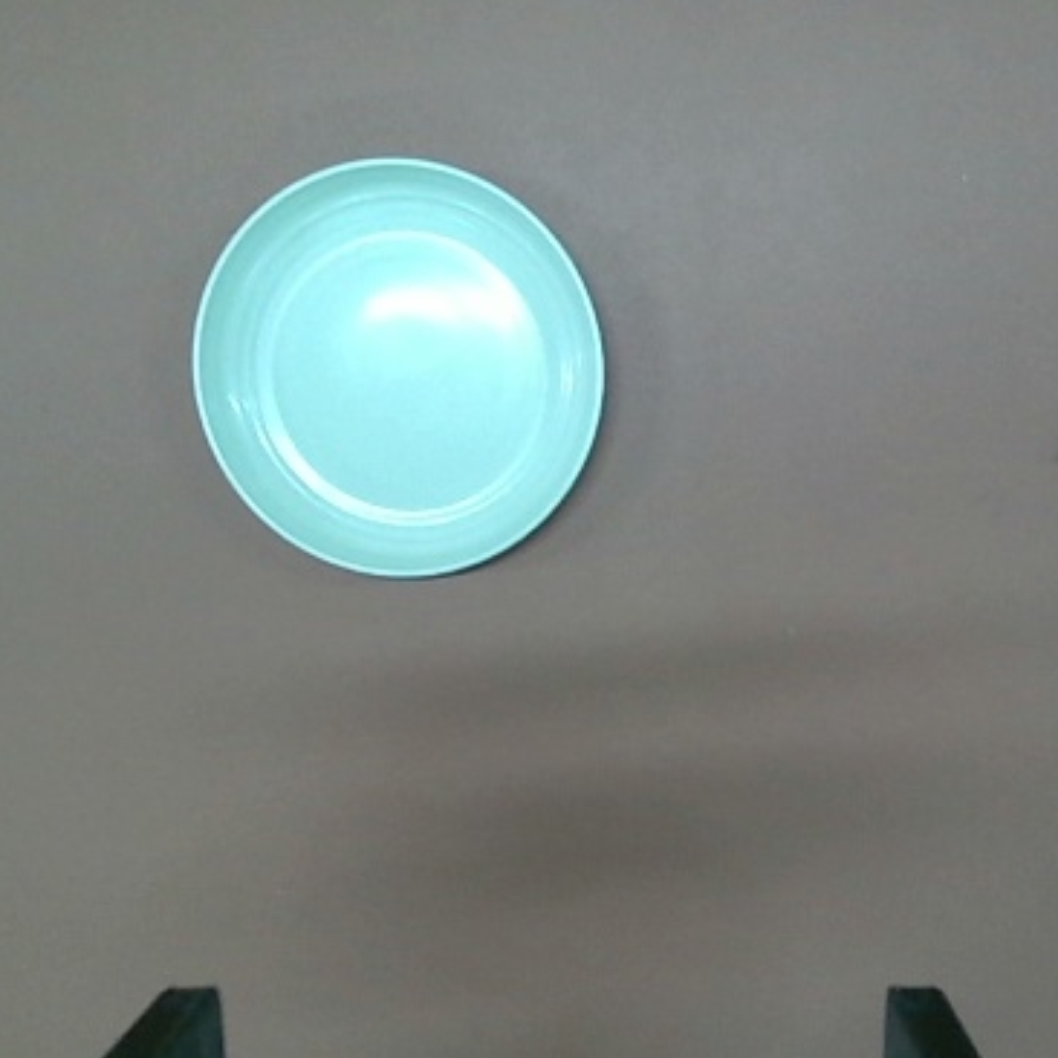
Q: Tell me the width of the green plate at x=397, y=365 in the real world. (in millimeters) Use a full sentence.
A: Side to side, the width of the green plate at x=397, y=365 is about 199 mm.
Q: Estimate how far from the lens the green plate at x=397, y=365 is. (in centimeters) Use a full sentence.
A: The green plate at x=397, y=365 lies at roughly 55.5 cm from the camera.
